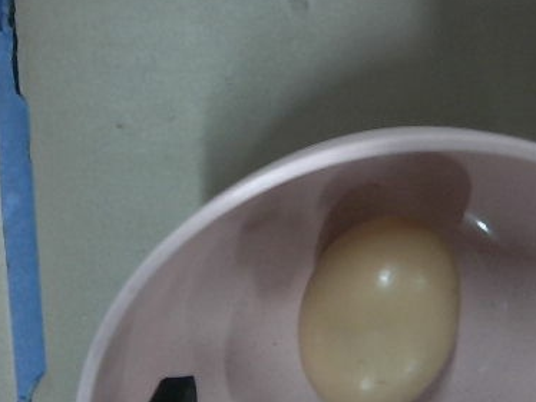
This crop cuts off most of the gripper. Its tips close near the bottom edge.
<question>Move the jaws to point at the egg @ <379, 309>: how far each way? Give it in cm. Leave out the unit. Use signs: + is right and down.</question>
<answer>(-0.3, -1.5)</answer>
